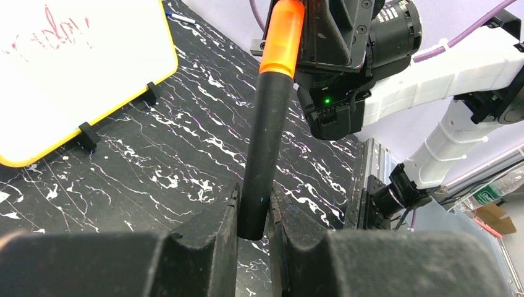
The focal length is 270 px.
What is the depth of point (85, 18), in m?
0.356
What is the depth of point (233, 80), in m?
0.681
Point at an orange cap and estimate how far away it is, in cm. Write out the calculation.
Pixel: (284, 30)
Endpoints: (267, 34), (299, 40)
Size in the image = √((299 − 267)² + (40 − 34)²) = 33 px
True size ≈ 1.6 cm
Depth = focal length × true size ÷ size in the image = 270 × 1.6 ÷ 33 = 13.1 cm
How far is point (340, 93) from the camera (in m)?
0.288
